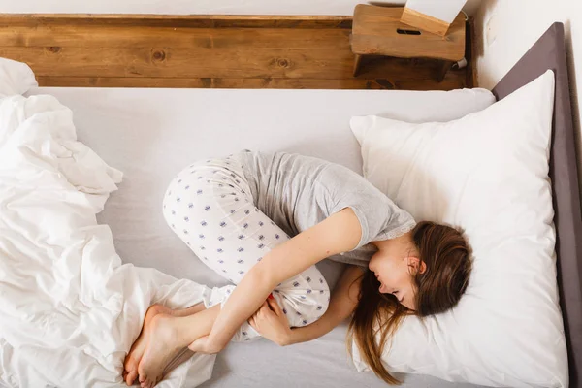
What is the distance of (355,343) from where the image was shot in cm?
122

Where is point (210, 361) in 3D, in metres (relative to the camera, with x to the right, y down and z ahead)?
(-0.21, 0.43, 1.21)

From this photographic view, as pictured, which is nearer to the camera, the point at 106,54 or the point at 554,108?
the point at 554,108

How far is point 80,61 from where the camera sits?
6.04 ft

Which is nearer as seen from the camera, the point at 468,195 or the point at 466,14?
the point at 468,195

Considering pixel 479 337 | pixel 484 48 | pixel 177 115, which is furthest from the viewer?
pixel 484 48

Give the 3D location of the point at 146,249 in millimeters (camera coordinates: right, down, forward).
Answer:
(-405, 157, 1313)

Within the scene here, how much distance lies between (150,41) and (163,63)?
0.11m

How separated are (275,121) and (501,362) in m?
0.91

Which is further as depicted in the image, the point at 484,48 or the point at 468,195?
the point at 484,48

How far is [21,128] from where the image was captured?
1258 mm

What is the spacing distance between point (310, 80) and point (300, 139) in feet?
1.73

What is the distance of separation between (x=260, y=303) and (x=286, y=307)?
9cm

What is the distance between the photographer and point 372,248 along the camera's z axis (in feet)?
4.09

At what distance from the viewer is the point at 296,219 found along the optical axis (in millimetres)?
1273

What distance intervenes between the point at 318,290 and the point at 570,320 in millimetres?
587

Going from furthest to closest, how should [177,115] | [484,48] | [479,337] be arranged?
[484,48], [177,115], [479,337]

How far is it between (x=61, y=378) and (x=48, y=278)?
0.24 metres

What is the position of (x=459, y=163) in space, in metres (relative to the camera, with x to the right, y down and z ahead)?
(0.45, -0.08, 1.24)

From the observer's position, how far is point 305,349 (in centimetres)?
123

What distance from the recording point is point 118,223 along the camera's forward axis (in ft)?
4.38

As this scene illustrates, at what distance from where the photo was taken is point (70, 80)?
1826 mm

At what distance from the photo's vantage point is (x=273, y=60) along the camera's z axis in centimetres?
189
